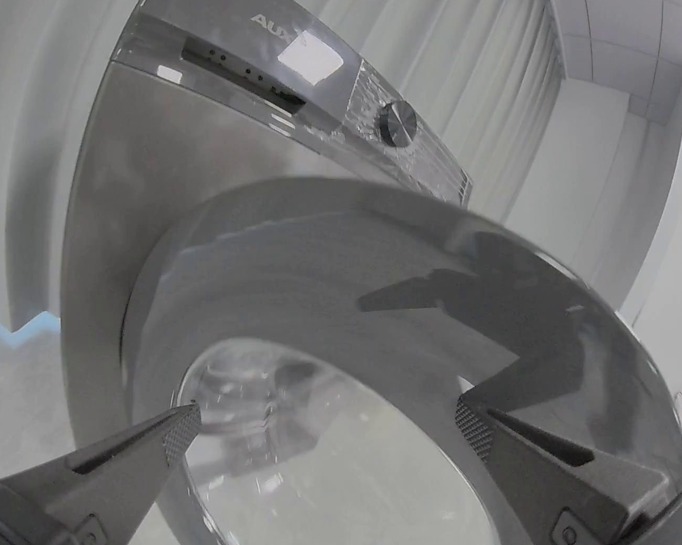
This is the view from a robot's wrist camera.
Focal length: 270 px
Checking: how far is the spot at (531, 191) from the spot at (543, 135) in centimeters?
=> Just about 56 cm.
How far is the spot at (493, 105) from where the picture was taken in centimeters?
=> Somewhere near 134 cm.
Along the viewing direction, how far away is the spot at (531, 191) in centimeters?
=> About 215 cm.
